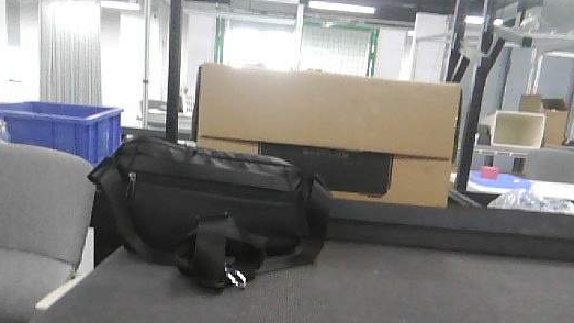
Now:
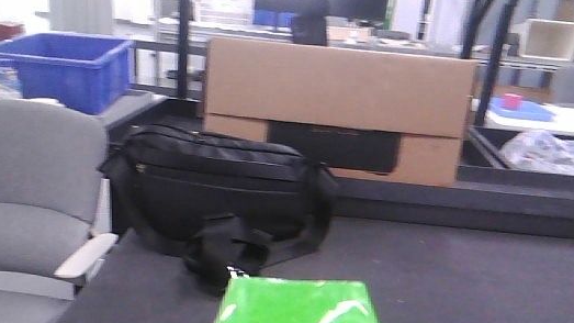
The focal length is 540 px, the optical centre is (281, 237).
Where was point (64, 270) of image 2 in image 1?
[42, 303]
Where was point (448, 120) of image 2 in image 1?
[437, 141]
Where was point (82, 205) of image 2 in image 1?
[66, 247]
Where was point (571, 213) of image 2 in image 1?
[566, 233]
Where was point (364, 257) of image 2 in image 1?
[363, 269]
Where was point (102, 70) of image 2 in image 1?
[93, 129]
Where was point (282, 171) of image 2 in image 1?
[276, 181]
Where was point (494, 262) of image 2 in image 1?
[495, 274]
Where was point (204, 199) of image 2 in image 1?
[197, 207]
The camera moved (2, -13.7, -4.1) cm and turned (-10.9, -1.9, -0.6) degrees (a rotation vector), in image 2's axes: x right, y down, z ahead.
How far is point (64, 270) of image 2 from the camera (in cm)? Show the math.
In image 1: (42, 303)
Lens distortion: small
With the camera's turn undone = (42, 303) rotated by (10.9, 1.9, 0.6) degrees = (64, 197)
Shift in y = 197 − 270 = -73 px
Pixels from centre = 197 − 237 = -40 px
Depth = (focal length × move down − pixels from centre × move ahead) / shift = (540 × (-13.7) − (-40) × (-4.1)) / (-73) = (-7398 − 164) / (-73) = -7562 / (-73) = 103.6 cm
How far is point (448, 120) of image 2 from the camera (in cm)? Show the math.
In image 1: (437, 141)
Lens distortion: small
With the camera's turn undone = (437, 141) rotated by (10.9, 1.9, 0.6) degrees = (467, 30)
Shift in y = 30 − 120 = -90 px
Pixels from centre = 30 − 237 = -207 px
Depth = (focal length × move down − pixels from centre × move ahead) / shift = (540 × (-13.7) − (-207) × (-4.1)) / (-90) = (-7398 − 848.7) / (-90) = -8246.7 / (-90) = 91.6 cm
